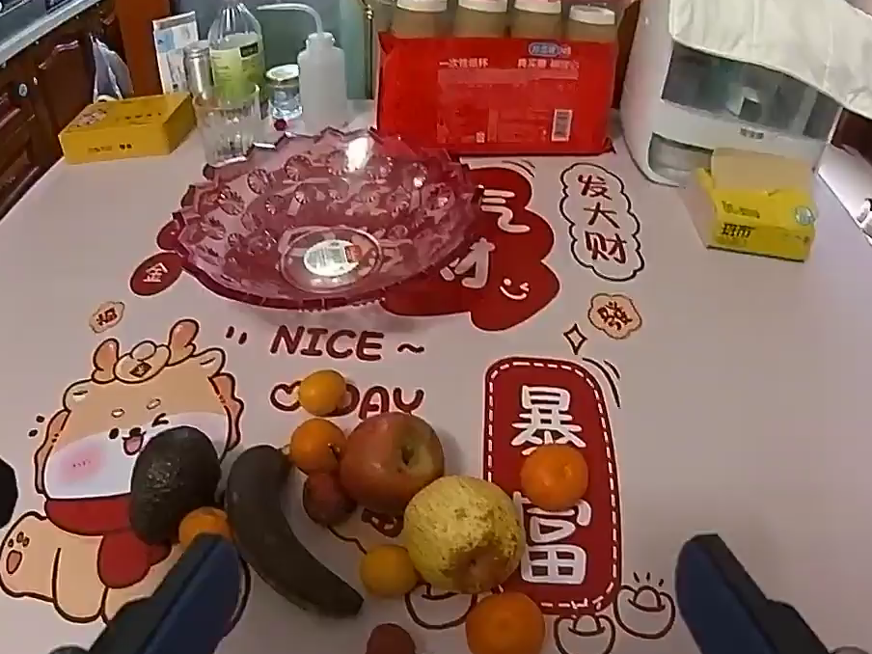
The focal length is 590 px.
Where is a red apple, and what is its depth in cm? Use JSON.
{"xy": [394, 452], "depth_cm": 35.0}
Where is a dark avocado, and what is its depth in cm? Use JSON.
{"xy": [178, 461], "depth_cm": 33.8}
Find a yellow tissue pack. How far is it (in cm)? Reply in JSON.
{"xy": [120, 126], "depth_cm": 63.3}
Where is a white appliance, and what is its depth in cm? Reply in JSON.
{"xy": [747, 52], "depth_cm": 49.0}
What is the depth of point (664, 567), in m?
0.363
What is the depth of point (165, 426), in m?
0.409
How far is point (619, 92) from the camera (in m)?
0.735
